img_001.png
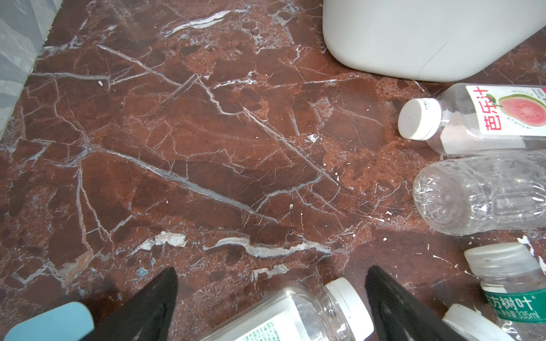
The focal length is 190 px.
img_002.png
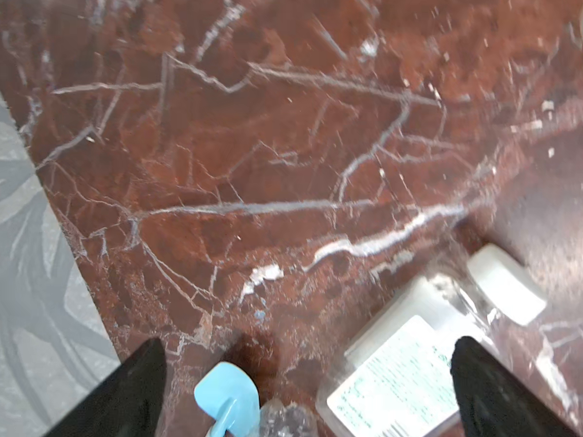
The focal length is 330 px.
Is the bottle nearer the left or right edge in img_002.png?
right
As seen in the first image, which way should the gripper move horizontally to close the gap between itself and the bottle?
right
